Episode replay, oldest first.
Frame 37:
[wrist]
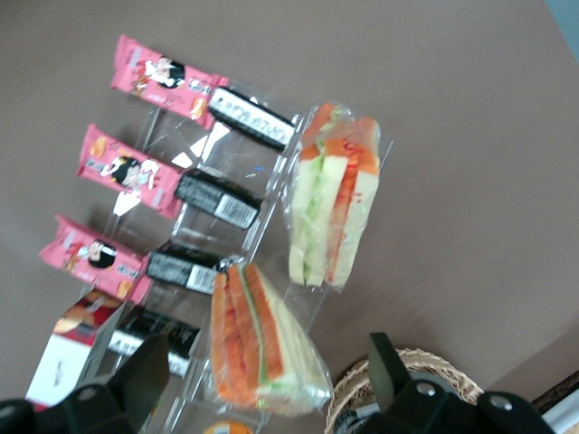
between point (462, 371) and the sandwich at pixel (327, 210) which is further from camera point (462, 371)
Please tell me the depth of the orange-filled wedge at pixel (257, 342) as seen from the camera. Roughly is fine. 0.22 metres
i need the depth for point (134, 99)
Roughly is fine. 0.42 metres
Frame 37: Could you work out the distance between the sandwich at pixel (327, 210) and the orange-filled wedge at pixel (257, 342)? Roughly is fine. 0.10 metres
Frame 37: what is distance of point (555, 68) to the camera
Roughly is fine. 0.45 metres
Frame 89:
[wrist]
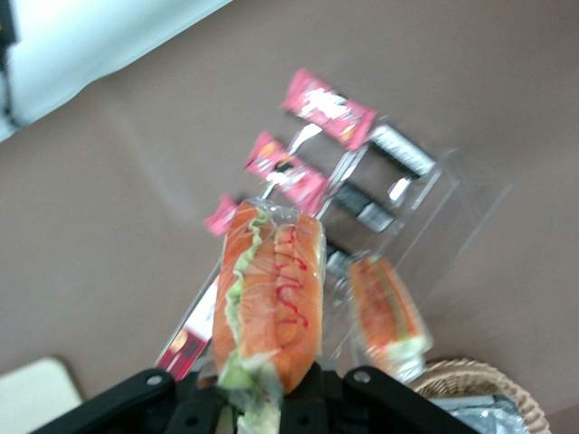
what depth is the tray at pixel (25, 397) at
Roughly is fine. 0.64 metres
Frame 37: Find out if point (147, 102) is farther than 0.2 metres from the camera yes
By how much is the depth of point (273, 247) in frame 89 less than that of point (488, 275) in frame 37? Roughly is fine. 0.33 metres
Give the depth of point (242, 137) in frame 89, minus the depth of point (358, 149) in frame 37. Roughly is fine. 0.35 metres
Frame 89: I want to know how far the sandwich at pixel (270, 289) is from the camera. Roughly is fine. 0.12 metres
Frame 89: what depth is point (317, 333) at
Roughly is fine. 0.12 metres
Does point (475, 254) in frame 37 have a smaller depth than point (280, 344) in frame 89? no
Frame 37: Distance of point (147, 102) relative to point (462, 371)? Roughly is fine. 0.56 metres
